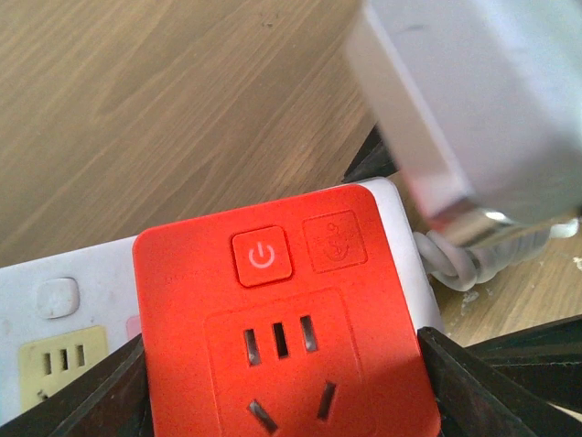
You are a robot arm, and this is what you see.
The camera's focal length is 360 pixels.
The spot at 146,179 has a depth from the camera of 18.9 centimeters.
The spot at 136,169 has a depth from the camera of 19.1 centimeters.
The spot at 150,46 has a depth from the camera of 21.3 centimeters.
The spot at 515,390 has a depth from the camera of 6.2 centimeters.
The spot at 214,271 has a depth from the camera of 8.0 centimeters.
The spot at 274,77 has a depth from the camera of 20.5 centimeters.
